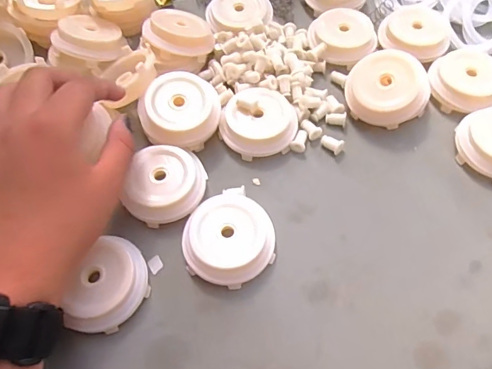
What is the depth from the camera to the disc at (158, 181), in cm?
28.6
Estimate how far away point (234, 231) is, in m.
0.261
